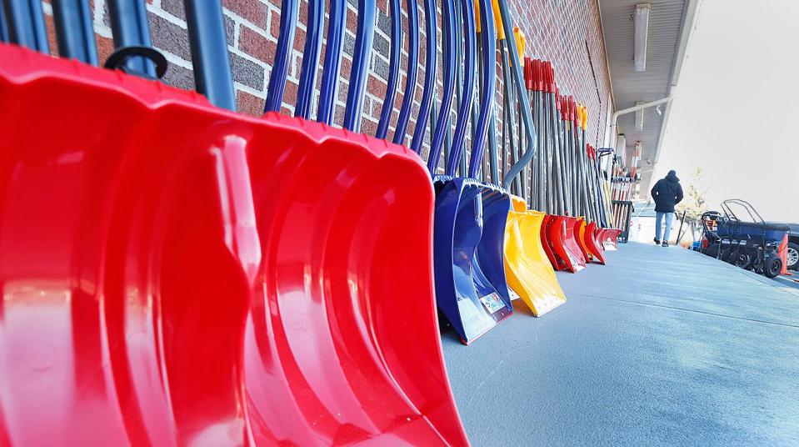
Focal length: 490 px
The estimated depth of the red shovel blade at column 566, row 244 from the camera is 358.5 centimetres.
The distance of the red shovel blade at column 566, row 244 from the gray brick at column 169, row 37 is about 298.8 centimetres.
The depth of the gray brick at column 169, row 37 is 133.4 centimetres.
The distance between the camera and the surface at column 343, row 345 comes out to 107.1 centimetres.
